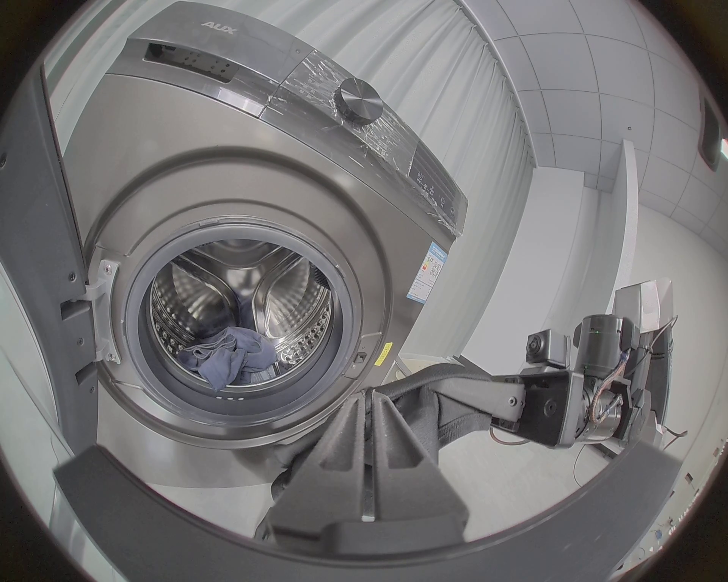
What depth does the camera see the surface at (462,208) at? (in metres) Tell me briefly.
0.340 m from the camera.
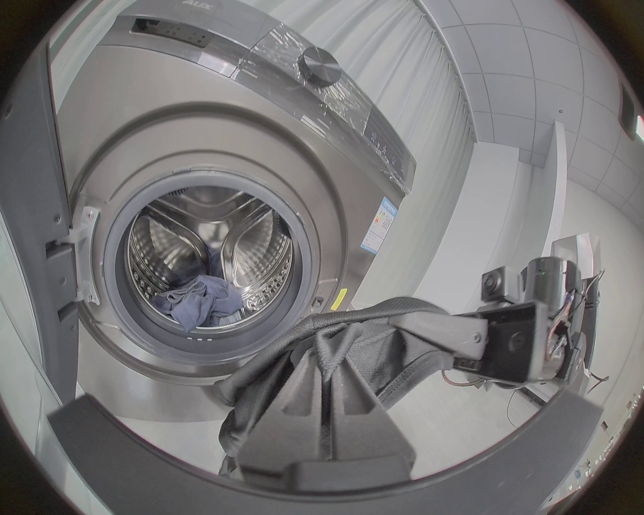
What depth does the camera see the surface at (342,301) at? (in metres) Tell me briefly.
0.377 m from the camera.
